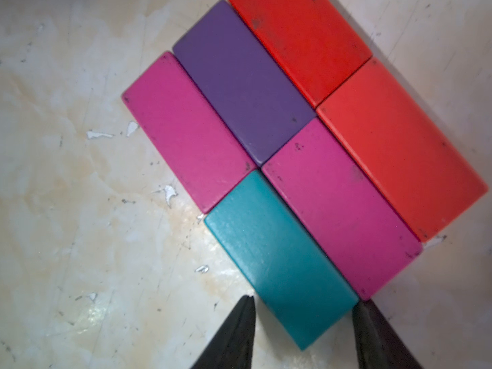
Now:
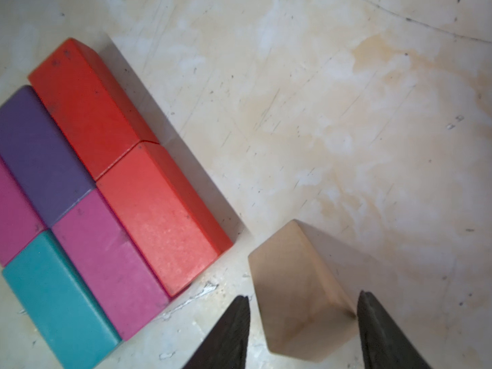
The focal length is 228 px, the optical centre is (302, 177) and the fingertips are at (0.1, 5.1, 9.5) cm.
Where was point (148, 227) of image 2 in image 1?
[388, 162]
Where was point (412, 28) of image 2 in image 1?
out of view
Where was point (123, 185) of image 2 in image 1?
[352, 111]
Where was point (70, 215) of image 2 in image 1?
[286, 150]
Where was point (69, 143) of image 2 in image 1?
[279, 63]
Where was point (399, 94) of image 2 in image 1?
out of view
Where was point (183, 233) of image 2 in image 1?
[437, 168]
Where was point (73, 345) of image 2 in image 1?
[300, 305]
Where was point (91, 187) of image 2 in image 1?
[311, 116]
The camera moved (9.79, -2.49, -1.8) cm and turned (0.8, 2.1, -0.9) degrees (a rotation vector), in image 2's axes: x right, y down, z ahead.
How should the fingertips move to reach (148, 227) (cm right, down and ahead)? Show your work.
In image 1: (388, 162)
Lens distortion: small
Without the rotation = (388, 162) rotated by (-0.8, -2.1, 0.9) degrees = (379, 167)
Parallax in x = 379 − 148 = 231 px
Pixels from centre = 379 − 302 = 77 px
Depth = (focal length × move right − pixels from centre × move ahead) ÷ parallax = (228 × 9.79 − 77 × (-1.8)) ÷ 231 = (2232.12 − (-138.6)) ÷ 231 = 2370.72 ÷ 231 = 10.3 cm
Right of the camera ≈ -7.0 cm
Down from the camera ≈ 2.1 cm
Offset = (right, down, depth) − fingertips = (-7.0, 2.1, 10.3) − (0.1, 5.1, 9.5) = (-7.1, -3.0, 0.8) cm
Is that point where the fingertips would close? no
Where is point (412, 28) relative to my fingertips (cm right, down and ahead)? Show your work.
In image 1: out of view, so can't triangulate
Estimated depth ≈ 11.1 cm
Right of the camera ≈ 5.4 cm
Down from the camera ≈ -6.8 cm
Offset = (right, down, depth) − fingertips = (5.4, -6.8, 11.1) − (0.1, 5.1, 9.5) = (5.3, -11.9, 1.6) cm
Is that point where the fingertips would close? no
